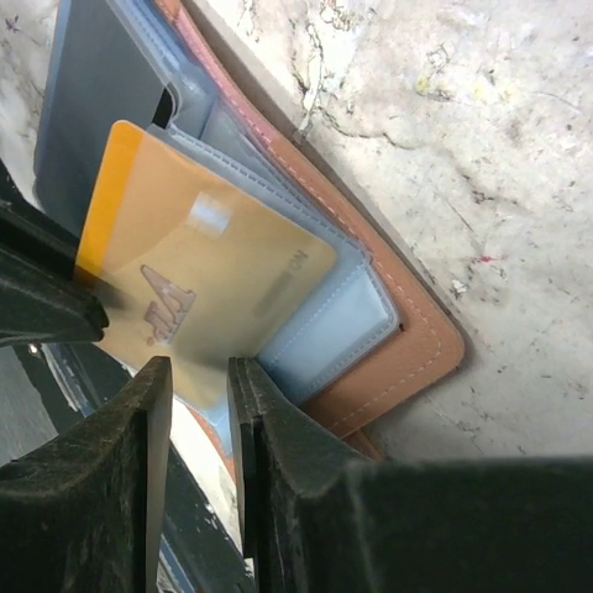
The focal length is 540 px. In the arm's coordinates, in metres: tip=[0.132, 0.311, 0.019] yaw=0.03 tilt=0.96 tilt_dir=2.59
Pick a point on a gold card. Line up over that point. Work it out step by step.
Gold card: pixel (200, 268)
Going straight down, the gripper lands at: (206, 365)
Offset right in the image ≈ 0.006 m
Offset up in the image ≈ 0.032 m
Image right, in the arm's axes = (cos(yaw), sin(yaw)) = (cos(0.03), sin(0.03)) = (1.000, 0.030)
Image up, in the arm's axes = (-sin(yaw), cos(yaw)) = (-0.030, 1.000)
Move = offset right × image right + offset up × image up = 0.006 × (1.000, 0.030) + 0.032 × (-0.030, 1.000) = (0.005, 0.032) m
New position = tip + move = (0.132, 0.311) + (0.005, 0.032) = (0.137, 0.343) m
Distance to move = √(0.005² + 0.032²) = 0.032 m
Lined up to begin with (within 0.02 m)? 0.032 ≥ 0.02, so no
